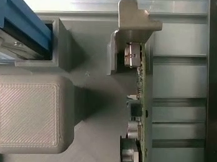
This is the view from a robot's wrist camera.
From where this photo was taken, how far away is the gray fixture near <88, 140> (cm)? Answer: That's 22 centimeters.
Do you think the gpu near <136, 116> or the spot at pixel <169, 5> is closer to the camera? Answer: The gpu near <136, 116> is the nearer one.
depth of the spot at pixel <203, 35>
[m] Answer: Looks like 0.23 meters.
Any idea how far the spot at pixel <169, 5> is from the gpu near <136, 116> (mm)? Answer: Best guess: 132 millimeters.
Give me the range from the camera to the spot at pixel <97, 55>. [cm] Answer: Somewhere near 23 centimeters.
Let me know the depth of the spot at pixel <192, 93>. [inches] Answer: The depth is 9 inches.
